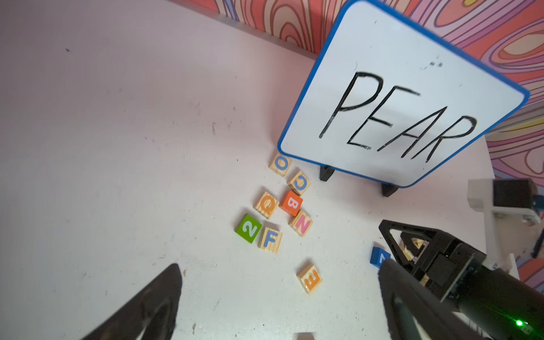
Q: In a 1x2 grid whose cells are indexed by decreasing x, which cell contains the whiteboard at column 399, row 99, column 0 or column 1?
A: Column 0
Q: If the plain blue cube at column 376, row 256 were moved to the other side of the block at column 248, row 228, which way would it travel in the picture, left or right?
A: Left
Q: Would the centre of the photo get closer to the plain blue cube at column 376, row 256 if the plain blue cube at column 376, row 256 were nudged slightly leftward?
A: Yes
